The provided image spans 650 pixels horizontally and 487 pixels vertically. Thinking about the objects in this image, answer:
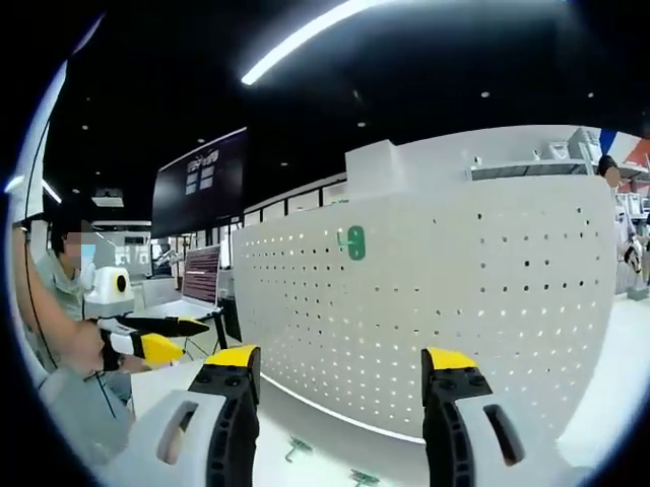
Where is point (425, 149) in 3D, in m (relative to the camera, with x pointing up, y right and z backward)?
(1.342, 1.184, -2.490)

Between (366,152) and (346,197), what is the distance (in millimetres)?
1006

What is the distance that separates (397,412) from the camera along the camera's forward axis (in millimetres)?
242

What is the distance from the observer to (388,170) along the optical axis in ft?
8.774

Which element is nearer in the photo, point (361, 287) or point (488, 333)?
point (488, 333)

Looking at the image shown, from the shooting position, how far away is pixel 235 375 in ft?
0.221

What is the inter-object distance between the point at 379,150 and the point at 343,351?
2950mm

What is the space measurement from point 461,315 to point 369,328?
12.3 centimetres

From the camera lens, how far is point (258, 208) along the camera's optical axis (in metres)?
5.154

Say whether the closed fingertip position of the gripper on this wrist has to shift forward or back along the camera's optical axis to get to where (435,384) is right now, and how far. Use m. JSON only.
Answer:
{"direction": "back", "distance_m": 0.057}

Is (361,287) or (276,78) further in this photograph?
(276,78)

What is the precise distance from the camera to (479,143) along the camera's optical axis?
2002 mm

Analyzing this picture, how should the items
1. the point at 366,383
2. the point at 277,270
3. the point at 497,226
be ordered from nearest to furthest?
the point at 497,226
the point at 366,383
the point at 277,270

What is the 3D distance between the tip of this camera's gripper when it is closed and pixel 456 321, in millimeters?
146

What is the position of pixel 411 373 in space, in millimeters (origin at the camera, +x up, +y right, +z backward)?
(-161, 97, -233)

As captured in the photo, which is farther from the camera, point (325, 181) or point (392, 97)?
point (325, 181)

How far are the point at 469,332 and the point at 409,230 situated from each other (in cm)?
13.7

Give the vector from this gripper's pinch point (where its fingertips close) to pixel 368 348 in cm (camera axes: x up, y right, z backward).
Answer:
(-8.1, 3.2, -14.5)

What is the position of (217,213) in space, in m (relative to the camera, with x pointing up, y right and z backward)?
(0.121, -0.400, -0.639)

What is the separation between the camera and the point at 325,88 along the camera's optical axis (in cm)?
186.3

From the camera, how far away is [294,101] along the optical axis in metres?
2.037

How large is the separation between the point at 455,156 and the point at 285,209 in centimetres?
362.0

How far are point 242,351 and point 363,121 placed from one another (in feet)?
9.496

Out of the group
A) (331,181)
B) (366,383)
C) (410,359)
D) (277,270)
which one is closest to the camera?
(410,359)

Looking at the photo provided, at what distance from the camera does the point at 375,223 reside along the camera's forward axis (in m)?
0.263

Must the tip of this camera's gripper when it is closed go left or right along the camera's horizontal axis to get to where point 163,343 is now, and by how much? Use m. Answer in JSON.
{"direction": "left", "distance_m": 0.177}

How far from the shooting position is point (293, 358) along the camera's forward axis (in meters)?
0.372
